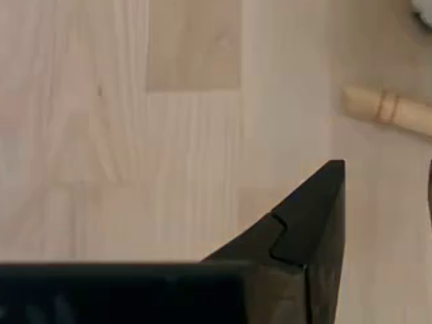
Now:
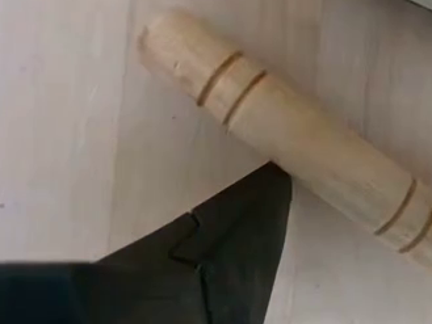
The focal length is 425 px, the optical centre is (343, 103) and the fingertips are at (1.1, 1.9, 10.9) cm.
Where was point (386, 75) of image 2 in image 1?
out of view
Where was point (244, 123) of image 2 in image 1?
[397, 119]
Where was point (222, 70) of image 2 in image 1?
[383, 99]
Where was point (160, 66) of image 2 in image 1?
[355, 104]
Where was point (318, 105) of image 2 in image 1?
[425, 105]
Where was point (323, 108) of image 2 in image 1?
[428, 105]
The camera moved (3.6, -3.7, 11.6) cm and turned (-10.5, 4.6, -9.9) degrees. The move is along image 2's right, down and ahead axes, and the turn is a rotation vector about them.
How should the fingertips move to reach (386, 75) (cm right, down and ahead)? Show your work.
Same point in image 1: out of view, so can't triangulate
Depth ≈ 10.7 cm
Right of the camera = (x - centre x) * depth / focal length = (386 - 343) * 10.7 / 425 = 1.1 cm
Down from the camera = (y - centre y) * depth / focal length = (75 - 103) * 10.7 / 425 = -0.7 cm
From the fingertips = (right, down, depth) - fingertips = (1.1, -0.7, 10.7) - (1.1, 1.9, 10.9) = (0.0, -2.6, -0.2) cm
Between the fingers? no
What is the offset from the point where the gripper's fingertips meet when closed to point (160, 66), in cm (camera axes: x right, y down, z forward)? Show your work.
Same point in image 1: (355, 104)
Lens distortion: small
Corrected for the turn = (355, 104) rotated by (10.5, -4.6, 9.9) degrees = (327, 25)
Disparity in x = 327 - 160 = 167 px
Pixels from centre = 327 - 343 = -16 px
Depth = (focal length * move right - pixels from centre * move ahead) / disparity = (425 * 3.6 - (-16) * 11.6) / 167 = (1530 - (-185.6)) / 167 = 1715.6 / 167 = 10.3 cm
Right of the camera = (x - centre x) * depth / focal length = (160 - 343) * 10.3 / 425 = -4.4 cm
Down from the camera = (y - centre y) * depth / focal length = (66 - 103) * 10.3 / 425 = -0.9 cm
From the fingertips = (right, down, depth) - fingertips = (-4.4, -0.9, 10.3) - (1.1, 1.9, 10.9) = (-5.5, -2.8, -0.6) cm
Between the fingers? no
